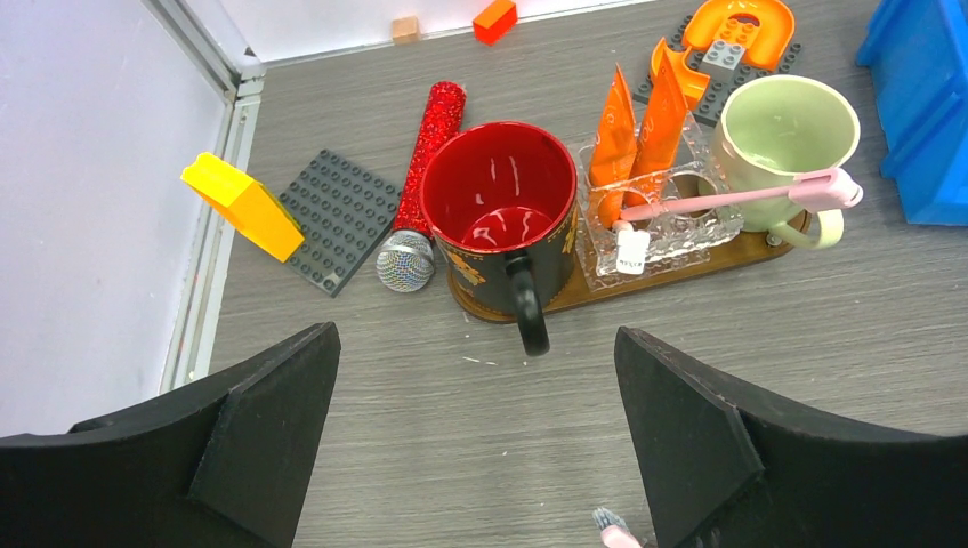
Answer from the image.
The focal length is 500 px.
- longest extent of the yellow block @ (233, 193): 11.4 cm
- 3D dist the red glitter microphone @ (404, 259) to the green mug @ (788, 128): 32.1 cm
- nearer item, the yellow block @ (233, 193) vs the orange C-shaped block @ (781, 27): the yellow block
- the red mug @ (499, 208) distance from lens: 42.0 cm
